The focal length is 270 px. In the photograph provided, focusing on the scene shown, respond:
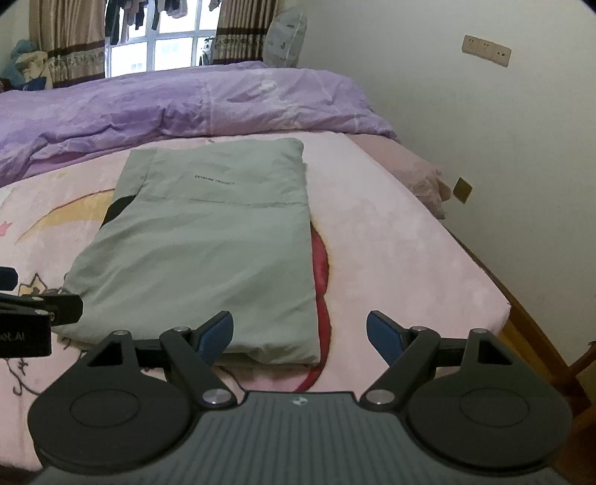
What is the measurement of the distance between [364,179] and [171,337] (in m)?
0.496

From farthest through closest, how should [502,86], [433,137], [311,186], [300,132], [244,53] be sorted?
[244,53] → [433,137] → [502,86] → [300,132] → [311,186]

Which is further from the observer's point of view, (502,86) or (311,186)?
(502,86)

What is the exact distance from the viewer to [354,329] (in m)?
0.272

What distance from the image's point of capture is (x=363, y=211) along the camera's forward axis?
0.437 m

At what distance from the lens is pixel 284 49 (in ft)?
6.470

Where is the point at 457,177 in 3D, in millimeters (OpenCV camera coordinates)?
(749, -337, 1144)

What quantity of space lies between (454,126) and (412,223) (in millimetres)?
993

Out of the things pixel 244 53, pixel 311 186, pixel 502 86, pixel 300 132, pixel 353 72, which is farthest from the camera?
pixel 244 53

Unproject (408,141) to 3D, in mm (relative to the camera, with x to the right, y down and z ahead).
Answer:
(582, -573, 1339)

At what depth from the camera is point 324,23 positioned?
164.7cm

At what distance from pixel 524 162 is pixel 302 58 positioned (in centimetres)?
202.4

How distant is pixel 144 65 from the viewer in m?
2.668

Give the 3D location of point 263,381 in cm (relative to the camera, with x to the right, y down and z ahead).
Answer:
(-3.2, 11.3, 21.6)

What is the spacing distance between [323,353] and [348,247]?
0.531ft

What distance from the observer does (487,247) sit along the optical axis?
106.7 cm

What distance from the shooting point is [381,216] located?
0.435 metres

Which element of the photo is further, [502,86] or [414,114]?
[414,114]

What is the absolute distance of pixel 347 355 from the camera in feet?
0.815

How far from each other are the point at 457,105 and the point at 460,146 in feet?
0.670

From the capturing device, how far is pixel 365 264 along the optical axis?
34.6 centimetres

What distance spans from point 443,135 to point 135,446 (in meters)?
1.450

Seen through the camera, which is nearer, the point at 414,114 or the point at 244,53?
the point at 414,114
